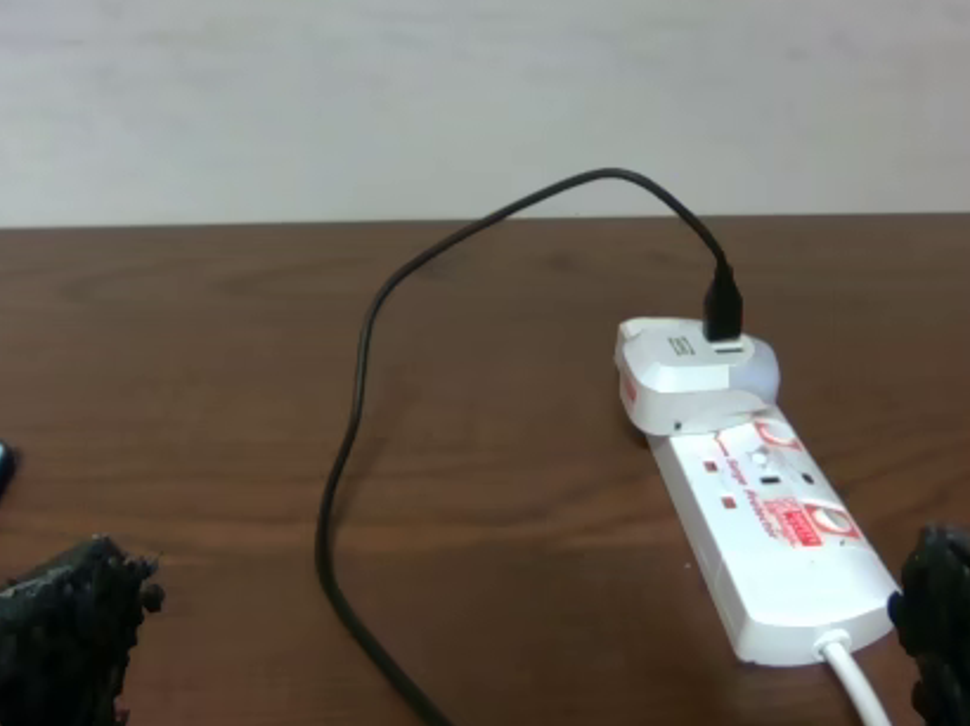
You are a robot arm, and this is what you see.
<question>In order to align with the white adapter at [692, 370], should the arm translate left or right?</question>
<answer>right</answer>
<question>In order to align with the socket at [770, 509], should the arm translate left or right?</question>
<answer>right</answer>
<question>What forward advance puts the fingertips level with the socket at [770, 509]? A rough figure will do.</question>
<answer>18 centimeters</answer>
<question>From where this photo was taken, how far away is the white adapter at [692, 370]? A rough figure will do.</question>
<answer>34 centimeters</answer>
